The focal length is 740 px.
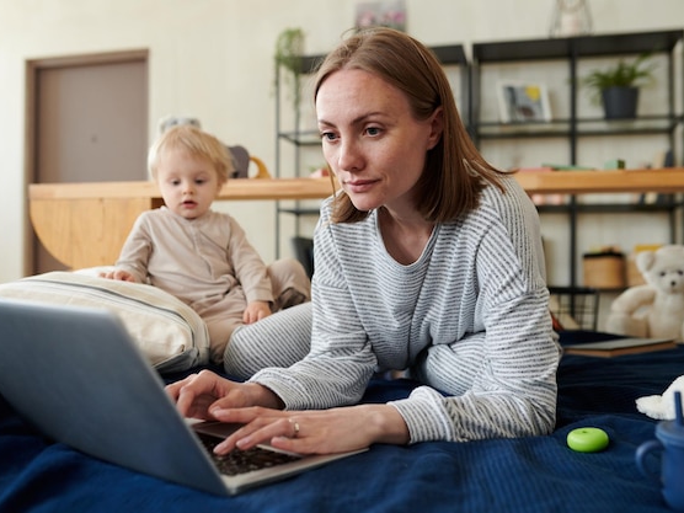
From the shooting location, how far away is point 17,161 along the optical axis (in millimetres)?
4775

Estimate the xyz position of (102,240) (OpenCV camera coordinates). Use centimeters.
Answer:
(-74, -5, 228)

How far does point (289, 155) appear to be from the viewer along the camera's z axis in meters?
4.42

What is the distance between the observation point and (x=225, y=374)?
4.71 ft

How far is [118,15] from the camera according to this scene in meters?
4.67

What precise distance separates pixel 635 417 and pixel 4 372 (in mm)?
848

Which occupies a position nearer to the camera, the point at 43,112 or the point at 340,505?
the point at 340,505

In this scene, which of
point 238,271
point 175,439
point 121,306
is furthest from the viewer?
point 238,271

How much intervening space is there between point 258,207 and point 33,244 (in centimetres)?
153

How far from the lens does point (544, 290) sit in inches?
40.4

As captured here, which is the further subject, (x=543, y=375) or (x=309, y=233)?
(x=309, y=233)

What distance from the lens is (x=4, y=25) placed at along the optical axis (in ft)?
16.0

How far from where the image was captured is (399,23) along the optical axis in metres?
4.26

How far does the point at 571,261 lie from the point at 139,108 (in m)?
2.75

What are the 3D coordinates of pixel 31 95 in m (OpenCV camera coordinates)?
(-2.04, -1.06, 4.86)

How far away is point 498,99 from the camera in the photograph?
13.4 ft

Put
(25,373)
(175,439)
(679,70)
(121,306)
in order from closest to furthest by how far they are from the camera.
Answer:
(175,439) → (25,373) → (121,306) → (679,70)

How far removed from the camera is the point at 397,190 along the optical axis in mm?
1005

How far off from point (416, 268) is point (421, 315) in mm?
97

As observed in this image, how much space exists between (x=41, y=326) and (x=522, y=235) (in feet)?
2.12

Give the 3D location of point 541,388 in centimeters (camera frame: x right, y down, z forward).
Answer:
(26, 17, 97)

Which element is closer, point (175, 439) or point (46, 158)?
point (175, 439)

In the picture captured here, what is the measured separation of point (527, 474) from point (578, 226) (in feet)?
11.4
